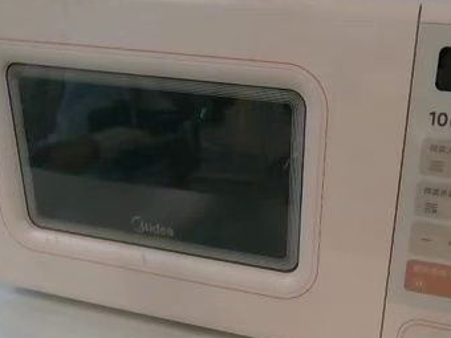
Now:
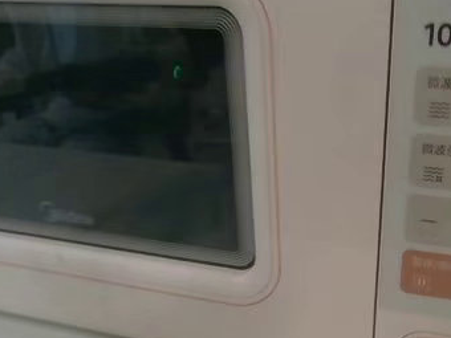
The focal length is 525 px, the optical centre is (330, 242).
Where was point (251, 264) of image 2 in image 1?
[294, 268]
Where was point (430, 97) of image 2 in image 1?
[431, 157]
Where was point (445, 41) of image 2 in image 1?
[441, 123]
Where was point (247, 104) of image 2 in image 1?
[305, 154]
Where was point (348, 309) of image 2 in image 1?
[365, 303]
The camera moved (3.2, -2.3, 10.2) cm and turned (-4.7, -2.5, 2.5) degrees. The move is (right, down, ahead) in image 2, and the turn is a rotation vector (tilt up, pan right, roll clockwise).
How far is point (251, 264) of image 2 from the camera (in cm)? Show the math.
In image 1: (294, 268)
Lens distortion: small
Corrected for the turn = (294, 268) rotated by (4.7, 2.5, -2.5) degrees = (317, 226)
Shift in x = 317 - 251 = 66 px
Pixels from centre = 317 - 330 = -13 px
Depth = (focal length * move right - pixels from centre * move ahead) / shift = (525 * 3.2 - (-13) * 10.2) / 66 = (1680 - (-132.6)) / 66 = 1812.6 / 66 = 27.5 cm
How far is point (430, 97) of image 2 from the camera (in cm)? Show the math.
In image 1: (431, 157)
Lens distortion: small
Corrected for the turn = (431, 157) rotated by (4.7, 2.5, -2.5) degrees = (452, 106)
Shift in x = 452 - 430 = 22 px
Pixels from centre = 452 - 330 = 122 px
Depth = (focal length * move right - pixels from centre * move ahead) / shift = (525 * 3.2 - 122 * 10.2) / 22 = (1680 - 1244.4) / 22 = 435.6 / 22 = 19.8 cm
